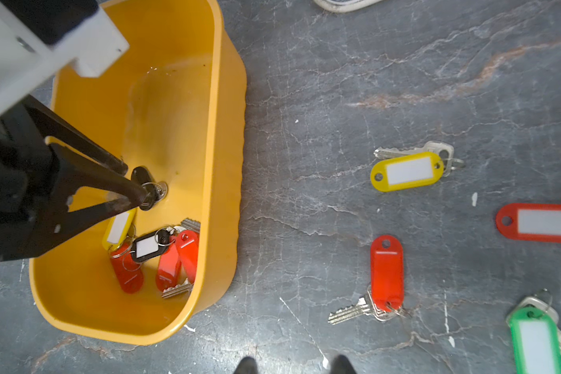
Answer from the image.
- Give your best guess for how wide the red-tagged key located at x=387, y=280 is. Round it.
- Probably around 0.02m.
